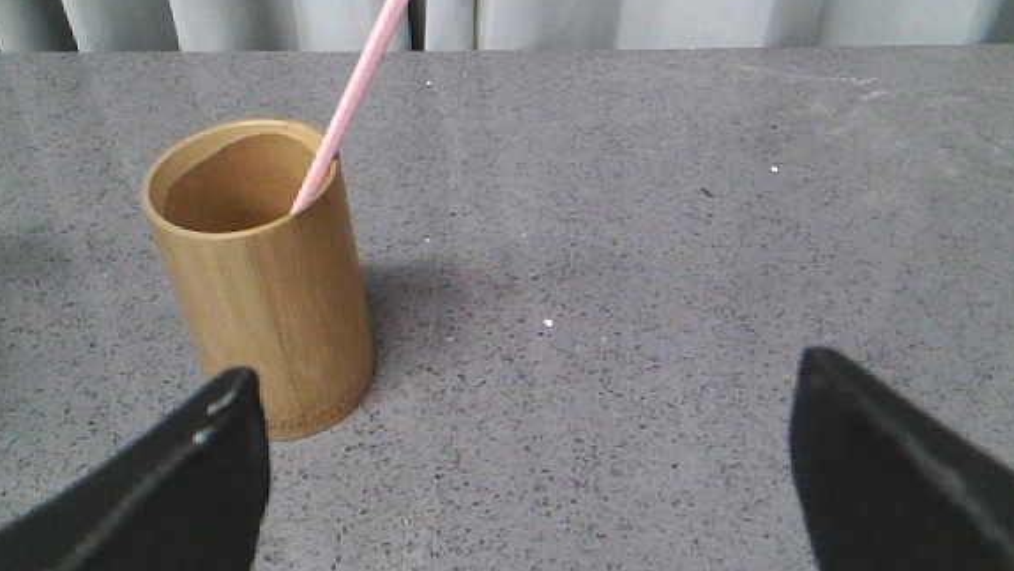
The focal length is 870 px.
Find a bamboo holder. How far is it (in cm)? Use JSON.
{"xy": [264, 278], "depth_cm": 34.6}
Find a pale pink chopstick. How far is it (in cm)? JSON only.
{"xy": [363, 82], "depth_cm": 35.4}
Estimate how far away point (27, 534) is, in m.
0.07
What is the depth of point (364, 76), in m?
0.35
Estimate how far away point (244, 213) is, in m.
0.41
